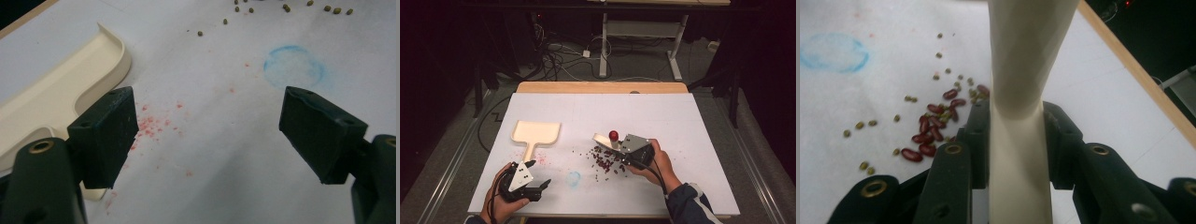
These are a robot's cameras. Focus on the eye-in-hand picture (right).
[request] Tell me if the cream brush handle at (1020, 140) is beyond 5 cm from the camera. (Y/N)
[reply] Y.
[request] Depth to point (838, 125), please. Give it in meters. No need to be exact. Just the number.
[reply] 0.15
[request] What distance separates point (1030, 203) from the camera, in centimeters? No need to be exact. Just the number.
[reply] 8
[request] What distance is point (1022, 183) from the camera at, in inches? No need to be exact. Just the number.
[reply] 3
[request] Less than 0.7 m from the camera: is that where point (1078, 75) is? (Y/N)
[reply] Y.
